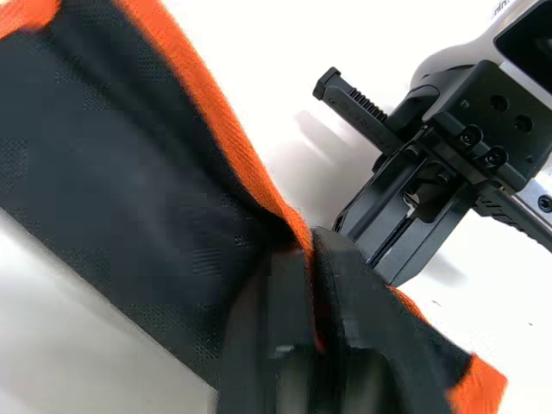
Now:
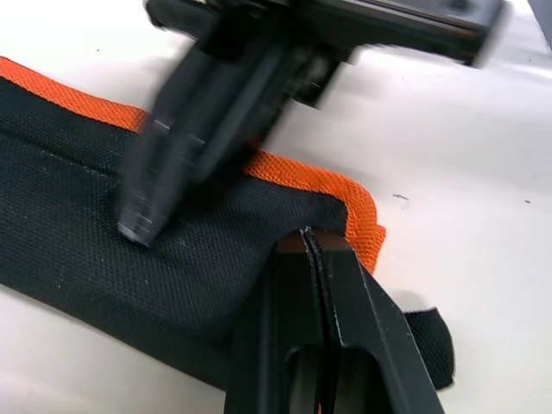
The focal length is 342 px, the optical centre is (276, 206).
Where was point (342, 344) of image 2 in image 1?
on the gripper
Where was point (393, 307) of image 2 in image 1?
on the gripper
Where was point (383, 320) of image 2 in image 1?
on the gripper
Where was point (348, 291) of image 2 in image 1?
on the gripper
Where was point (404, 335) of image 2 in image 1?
on the gripper
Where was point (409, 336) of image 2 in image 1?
on the gripper
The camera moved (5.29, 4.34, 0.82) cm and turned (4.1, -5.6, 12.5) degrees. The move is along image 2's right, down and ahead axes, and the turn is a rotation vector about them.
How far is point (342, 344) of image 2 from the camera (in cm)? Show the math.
In image 1: it moves with the camera, so can't triangulate
Depth by eye: about 5.5 cm
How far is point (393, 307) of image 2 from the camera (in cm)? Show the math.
In image 1: it moves with the camera, so can't triangulate
Depth by eye: about 6.7 cm
